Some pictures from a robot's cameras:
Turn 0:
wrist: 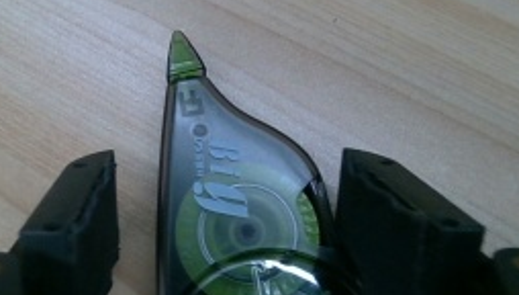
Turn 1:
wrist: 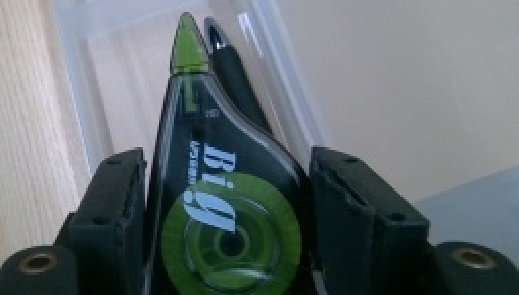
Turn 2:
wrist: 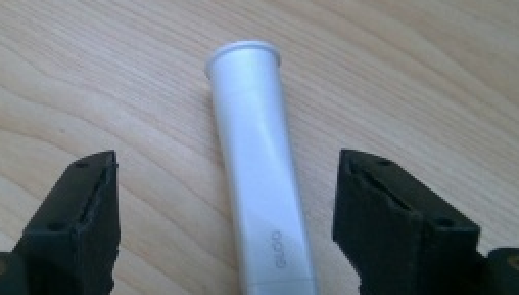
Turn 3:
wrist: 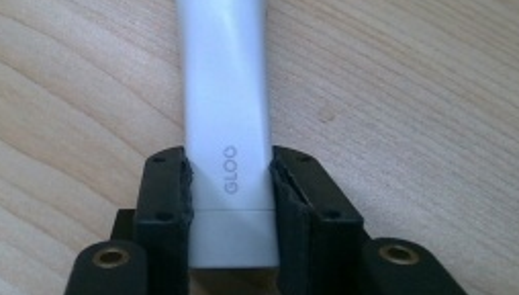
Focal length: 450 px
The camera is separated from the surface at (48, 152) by 4.4 inches.
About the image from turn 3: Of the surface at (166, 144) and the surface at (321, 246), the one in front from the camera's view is the surface at (321, 246).
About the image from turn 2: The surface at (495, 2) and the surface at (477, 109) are 2.2 inches apart.
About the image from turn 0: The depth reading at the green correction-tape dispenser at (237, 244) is 3.7 inches.
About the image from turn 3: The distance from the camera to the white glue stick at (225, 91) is 3.3 inches.
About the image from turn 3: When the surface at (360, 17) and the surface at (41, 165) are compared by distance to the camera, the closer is the surface at (41, 165).
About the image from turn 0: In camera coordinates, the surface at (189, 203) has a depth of 3.8 inches.
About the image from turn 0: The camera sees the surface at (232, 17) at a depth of 5.0 inches.
